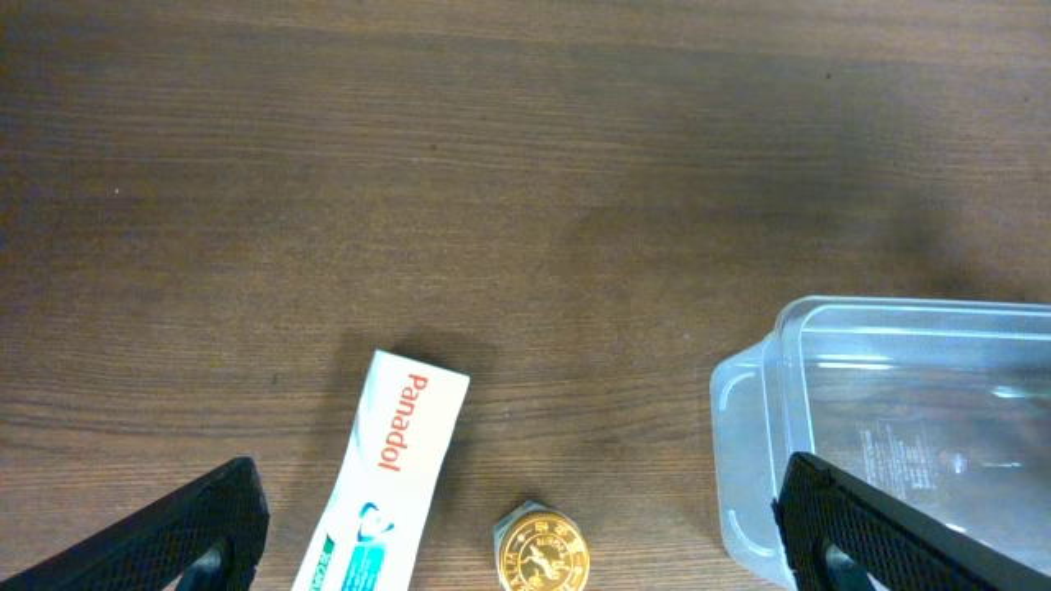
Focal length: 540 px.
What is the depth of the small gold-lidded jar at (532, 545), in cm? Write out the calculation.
True size ≈ 4.0 cm
Edges: (495, 545), (587, 545)
Size in pixels = 587 - 495 = 92 px
Distance = focal length * true size / size in pixels = 540 * 4.0 / 92 = 23.5 cm
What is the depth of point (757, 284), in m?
0.34
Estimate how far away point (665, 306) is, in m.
0.33
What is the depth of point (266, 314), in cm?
29.8
